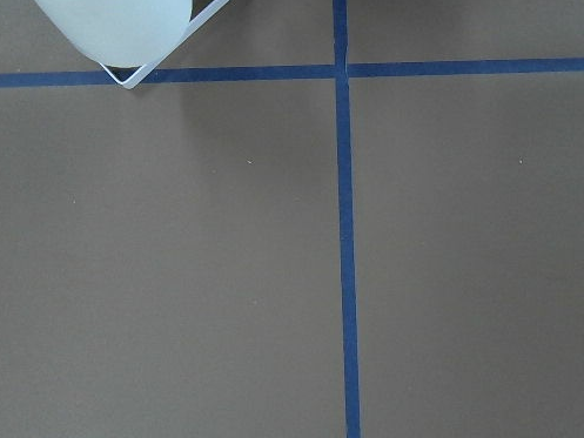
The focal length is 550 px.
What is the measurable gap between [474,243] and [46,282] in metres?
0.304

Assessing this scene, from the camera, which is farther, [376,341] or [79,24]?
[376,341]

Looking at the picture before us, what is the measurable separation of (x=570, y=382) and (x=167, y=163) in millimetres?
326

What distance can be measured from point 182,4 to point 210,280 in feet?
0.613

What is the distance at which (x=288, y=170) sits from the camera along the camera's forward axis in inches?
15.33

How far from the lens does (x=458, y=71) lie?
1.265ft

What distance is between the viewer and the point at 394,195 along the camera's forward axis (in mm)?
387

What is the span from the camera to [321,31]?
1.274 ft

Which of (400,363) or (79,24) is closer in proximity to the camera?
(79,24)

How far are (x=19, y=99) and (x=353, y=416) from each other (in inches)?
12.88

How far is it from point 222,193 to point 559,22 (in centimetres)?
27.1

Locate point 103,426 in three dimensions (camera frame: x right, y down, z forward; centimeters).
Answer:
(-13.2, 14.6, 39.3)

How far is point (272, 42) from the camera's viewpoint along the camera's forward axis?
39.0cm

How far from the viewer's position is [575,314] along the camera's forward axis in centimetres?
38.3

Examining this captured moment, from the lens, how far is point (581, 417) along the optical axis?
1.257ft

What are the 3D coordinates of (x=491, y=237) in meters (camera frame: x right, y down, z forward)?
(0.142, 0.013, 0.385)

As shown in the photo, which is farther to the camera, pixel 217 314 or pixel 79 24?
pixel 217 314

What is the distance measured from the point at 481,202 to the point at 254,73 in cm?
18.6

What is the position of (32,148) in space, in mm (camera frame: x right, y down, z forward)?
(-185, -50, 395)

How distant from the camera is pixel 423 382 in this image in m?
0.387

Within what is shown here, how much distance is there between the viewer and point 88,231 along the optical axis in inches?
15.49
